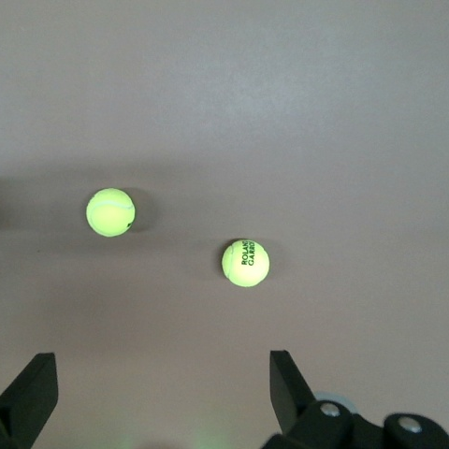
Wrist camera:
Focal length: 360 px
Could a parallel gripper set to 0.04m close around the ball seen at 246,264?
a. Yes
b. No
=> b.
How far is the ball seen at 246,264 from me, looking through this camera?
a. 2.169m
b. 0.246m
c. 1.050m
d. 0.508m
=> d.
